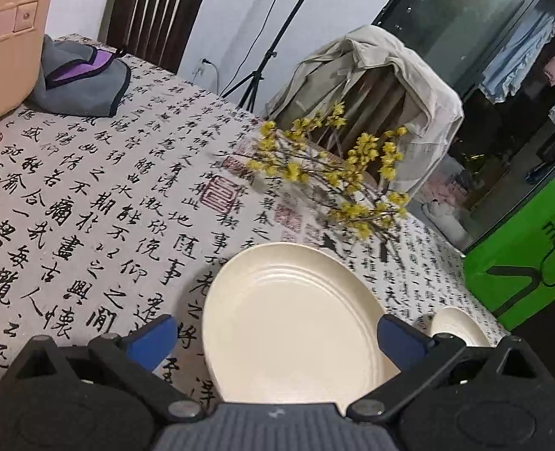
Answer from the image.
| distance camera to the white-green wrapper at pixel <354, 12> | no white-green wrapper visible |
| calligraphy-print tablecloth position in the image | <70, 194> |
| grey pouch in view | 1 |
